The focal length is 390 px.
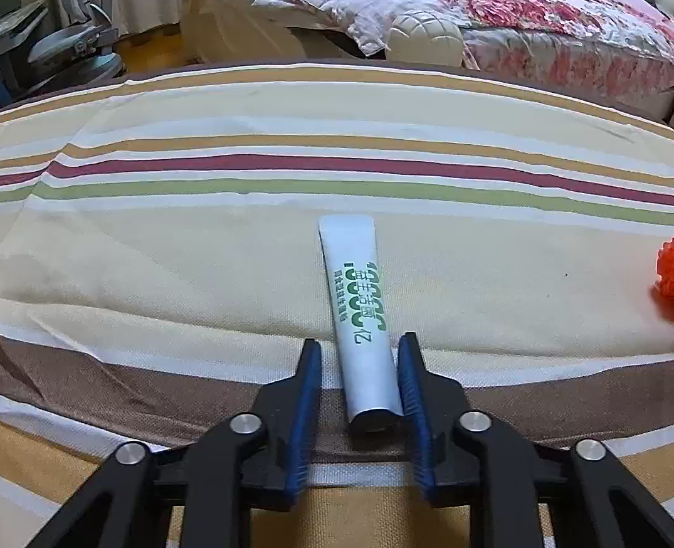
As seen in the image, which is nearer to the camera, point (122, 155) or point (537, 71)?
point (122, 155)

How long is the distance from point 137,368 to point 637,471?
19.1 cm

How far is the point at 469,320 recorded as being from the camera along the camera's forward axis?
140 millimetres

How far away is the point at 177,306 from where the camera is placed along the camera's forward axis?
0.463 feet

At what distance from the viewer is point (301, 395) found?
3.69 inches

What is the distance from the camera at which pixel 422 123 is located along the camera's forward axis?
22.3cm

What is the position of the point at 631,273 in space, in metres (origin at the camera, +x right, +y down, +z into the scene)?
(0.148, 0.002, 0.153)

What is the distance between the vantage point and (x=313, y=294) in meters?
0.147

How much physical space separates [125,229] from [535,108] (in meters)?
0.288

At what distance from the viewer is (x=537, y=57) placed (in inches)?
19.98

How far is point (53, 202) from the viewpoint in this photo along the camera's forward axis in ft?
0.579

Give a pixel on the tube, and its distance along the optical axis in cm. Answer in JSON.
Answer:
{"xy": [362, 317], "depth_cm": 12.8}

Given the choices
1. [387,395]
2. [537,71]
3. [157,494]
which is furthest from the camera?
[537,71]

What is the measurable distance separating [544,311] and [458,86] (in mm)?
199

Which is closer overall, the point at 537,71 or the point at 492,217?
the point at 492,217

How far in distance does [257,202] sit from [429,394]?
12.2cm

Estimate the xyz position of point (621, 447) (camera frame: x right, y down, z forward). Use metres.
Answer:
(0.105, 0.068, 0.104)

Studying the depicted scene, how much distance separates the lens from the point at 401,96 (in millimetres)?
244
